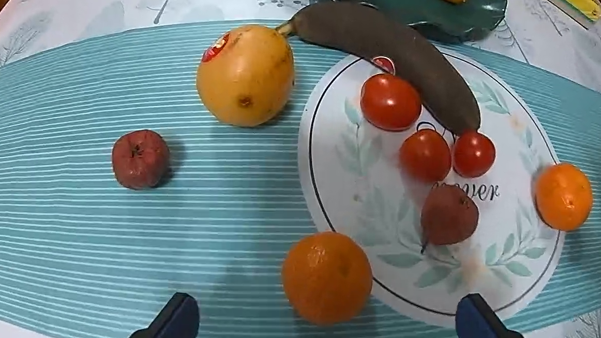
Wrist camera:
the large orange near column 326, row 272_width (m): 0.037
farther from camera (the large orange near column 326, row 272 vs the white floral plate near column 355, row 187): white floral plate
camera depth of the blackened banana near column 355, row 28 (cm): 18.1
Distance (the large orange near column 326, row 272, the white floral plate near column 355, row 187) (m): 0.064
